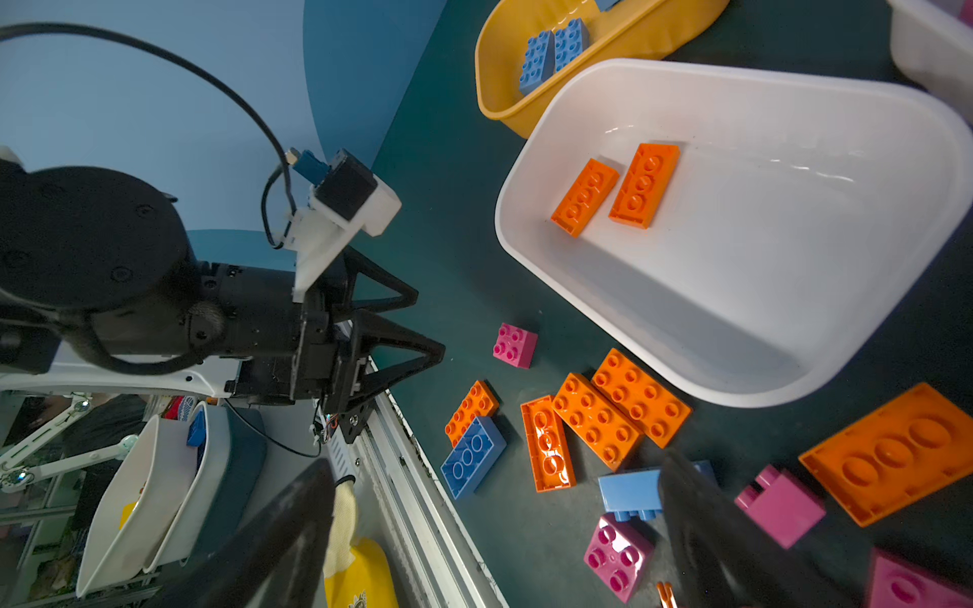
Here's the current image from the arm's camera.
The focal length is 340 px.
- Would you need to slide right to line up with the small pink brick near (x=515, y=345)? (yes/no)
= Yes
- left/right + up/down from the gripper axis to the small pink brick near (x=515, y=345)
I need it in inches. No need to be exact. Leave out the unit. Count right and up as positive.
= [+1, -4]
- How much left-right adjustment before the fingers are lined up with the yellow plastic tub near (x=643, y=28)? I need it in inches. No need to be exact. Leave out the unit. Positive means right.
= +5
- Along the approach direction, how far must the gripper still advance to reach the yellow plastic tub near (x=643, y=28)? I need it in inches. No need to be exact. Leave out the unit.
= 11
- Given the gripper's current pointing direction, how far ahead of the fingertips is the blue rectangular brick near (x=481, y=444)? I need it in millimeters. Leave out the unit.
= 151
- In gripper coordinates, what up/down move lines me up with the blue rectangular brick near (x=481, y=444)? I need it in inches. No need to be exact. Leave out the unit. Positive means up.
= -7
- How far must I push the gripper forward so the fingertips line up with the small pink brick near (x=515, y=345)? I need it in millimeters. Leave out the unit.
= 195
